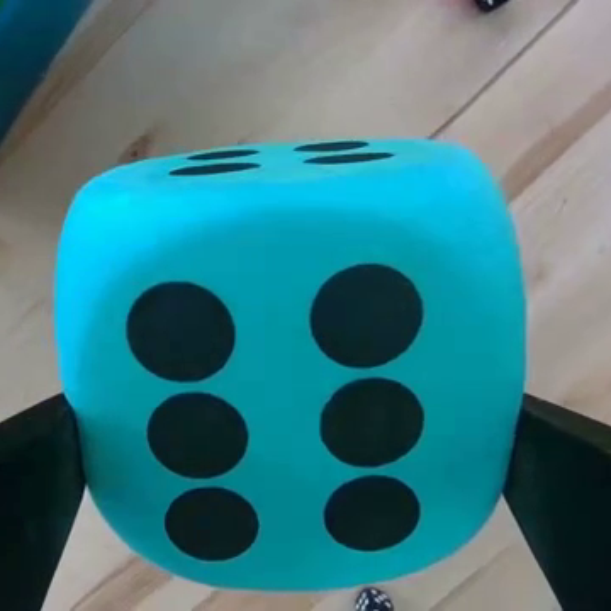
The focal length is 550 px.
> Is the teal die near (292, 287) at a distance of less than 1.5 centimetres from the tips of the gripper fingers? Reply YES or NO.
NO.
